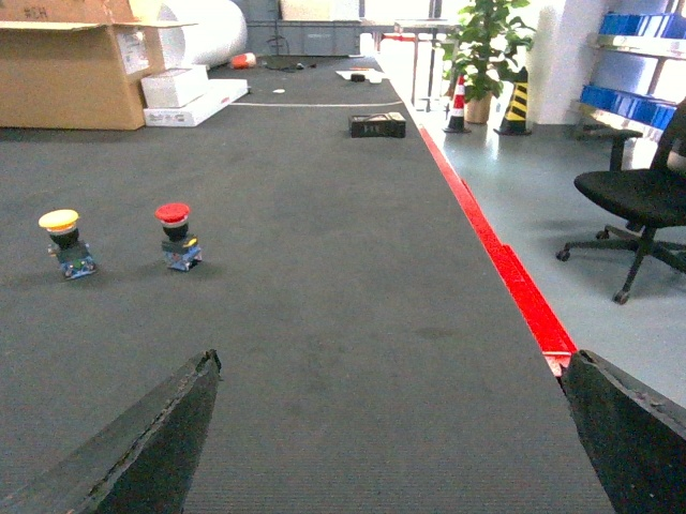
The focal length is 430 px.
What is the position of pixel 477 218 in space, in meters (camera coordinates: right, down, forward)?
(0.208, -0.078, 0.703)

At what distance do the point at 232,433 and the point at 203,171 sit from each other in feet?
2.181

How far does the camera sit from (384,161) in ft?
3.112

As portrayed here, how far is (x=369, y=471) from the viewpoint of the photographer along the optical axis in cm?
31.6

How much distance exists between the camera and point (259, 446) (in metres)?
0.332

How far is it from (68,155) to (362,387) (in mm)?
937

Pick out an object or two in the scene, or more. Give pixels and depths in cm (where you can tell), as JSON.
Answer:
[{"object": "red strip", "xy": [504, 262], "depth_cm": 58.5}, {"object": "office chair", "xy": [639, 199]}]

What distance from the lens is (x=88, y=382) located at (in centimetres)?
38.3

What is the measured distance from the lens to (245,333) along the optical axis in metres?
0.442

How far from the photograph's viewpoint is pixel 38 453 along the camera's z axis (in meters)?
0.324

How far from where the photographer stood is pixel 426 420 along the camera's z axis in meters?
0.354

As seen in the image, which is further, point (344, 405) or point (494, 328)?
point (494, 328)

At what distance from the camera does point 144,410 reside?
0.077 meters

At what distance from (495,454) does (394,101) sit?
1.399 m

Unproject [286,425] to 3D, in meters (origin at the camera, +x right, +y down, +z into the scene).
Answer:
(-0.051, 0.129, 0.348)

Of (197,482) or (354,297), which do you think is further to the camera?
(354,297)

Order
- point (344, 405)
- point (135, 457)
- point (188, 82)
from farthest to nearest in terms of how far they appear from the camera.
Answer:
point (188, 82), point (344, 405), point (135, 457)

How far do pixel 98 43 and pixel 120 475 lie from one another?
126.9cm
